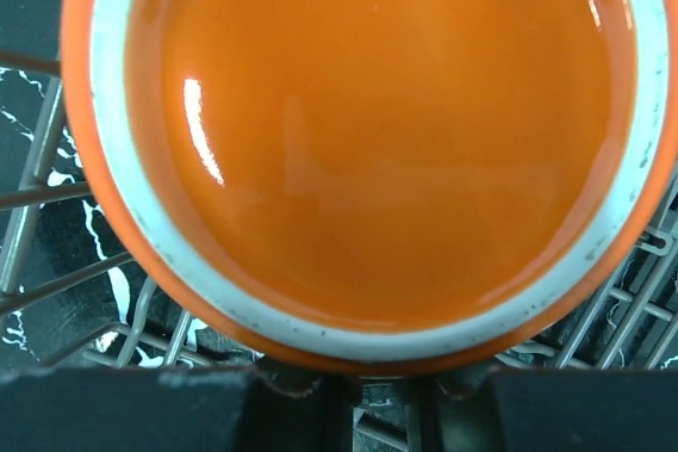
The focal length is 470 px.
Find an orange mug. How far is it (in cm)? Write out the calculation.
Position in the image: (379, 154)
Endpoints: (81, 155), (675, 155)
Span in pixels = 675 - 81 = 594 px
Real span ≈ 9.6 cm
Depth = focal length * real span / span in pixels = 470 * 9.6 / 594 = 7.6 cm
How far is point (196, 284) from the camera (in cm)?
7.8
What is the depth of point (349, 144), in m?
0.082
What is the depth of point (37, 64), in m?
0.151
